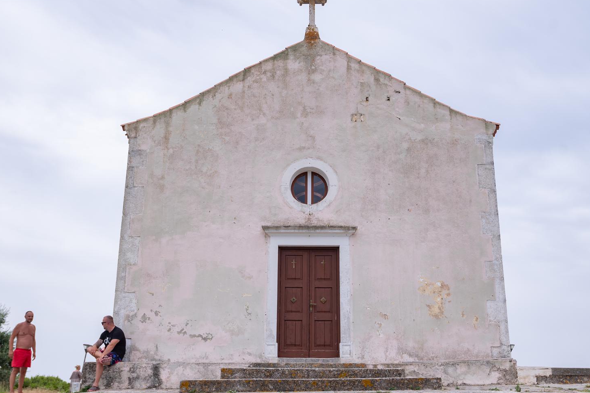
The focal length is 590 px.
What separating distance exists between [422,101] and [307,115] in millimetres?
2251

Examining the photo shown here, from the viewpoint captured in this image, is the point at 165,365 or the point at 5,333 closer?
the point at 165,365

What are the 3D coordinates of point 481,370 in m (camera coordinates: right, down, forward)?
(3.07, 2.85, 9.59)

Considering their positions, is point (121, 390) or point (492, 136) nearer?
point (121, 390)

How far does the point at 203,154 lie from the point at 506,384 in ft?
21.9

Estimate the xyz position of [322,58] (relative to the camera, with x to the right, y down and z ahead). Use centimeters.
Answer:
(55, -275, 1170)

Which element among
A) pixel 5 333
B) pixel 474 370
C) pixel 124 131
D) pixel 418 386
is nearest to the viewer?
pixel 418 386

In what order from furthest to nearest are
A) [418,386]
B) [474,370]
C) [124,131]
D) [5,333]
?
[5,333] → [124,131] → [474,370] → [418,386]

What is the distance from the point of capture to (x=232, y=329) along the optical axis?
10239mm

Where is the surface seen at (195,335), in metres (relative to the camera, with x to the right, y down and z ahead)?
(-1.73, 2.43, 10.25)

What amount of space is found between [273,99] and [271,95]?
10 cm

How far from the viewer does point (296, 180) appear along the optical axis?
11167mm

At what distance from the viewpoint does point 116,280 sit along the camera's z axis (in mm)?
10512

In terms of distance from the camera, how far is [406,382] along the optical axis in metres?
8.12

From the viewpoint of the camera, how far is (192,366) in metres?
9.75

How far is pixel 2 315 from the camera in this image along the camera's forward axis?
54.5 feet

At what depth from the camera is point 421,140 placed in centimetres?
1117

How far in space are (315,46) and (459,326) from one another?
6038 mm

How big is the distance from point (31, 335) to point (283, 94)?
6.31 meters

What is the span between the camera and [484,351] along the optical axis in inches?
396

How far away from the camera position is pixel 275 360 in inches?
394

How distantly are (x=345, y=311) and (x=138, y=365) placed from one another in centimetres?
359

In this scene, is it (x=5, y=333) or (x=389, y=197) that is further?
(x=5, y=333)
